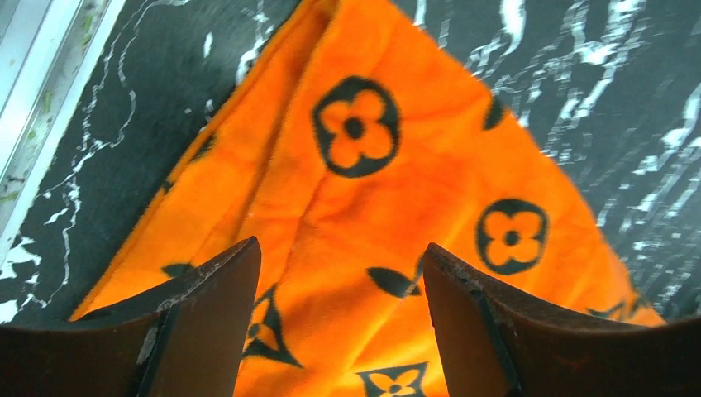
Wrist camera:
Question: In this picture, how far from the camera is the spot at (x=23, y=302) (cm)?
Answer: 18 cm

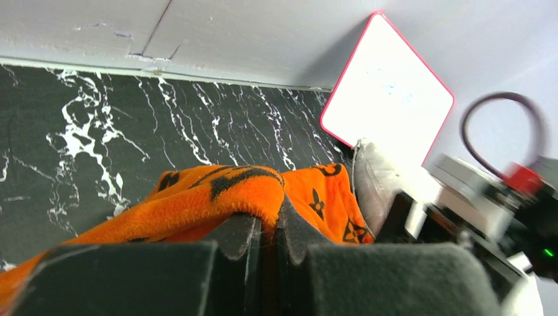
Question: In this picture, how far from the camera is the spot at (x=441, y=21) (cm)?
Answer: 84 cm

